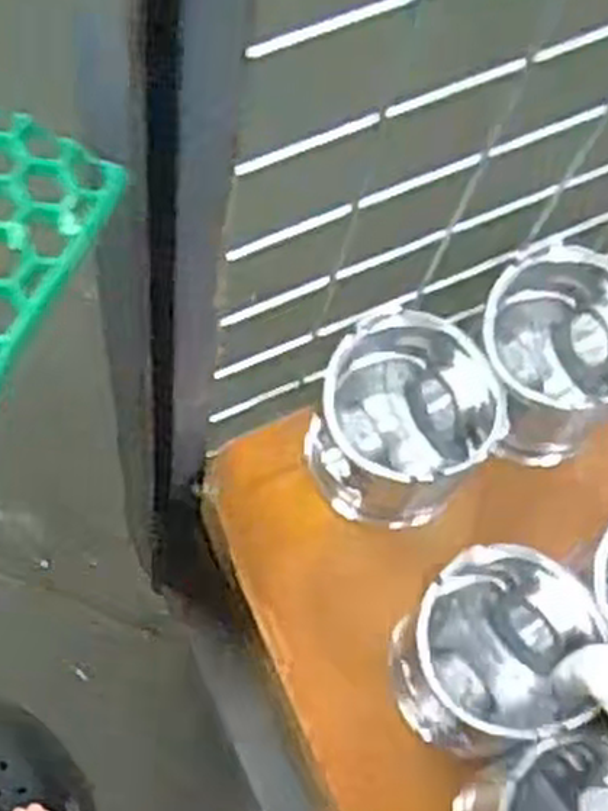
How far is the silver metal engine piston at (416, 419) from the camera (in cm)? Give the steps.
Endpoints: (401, 308), (401, 529)
Physical size ≈ 11.8 cm
Apparent size = 529 − 308 = 221 px
Focal length ≈ 1070 px
Depth = focal length × physical size ÷ apparent size = 1070 × 11.8 ÷ 221 = 57.1 cm
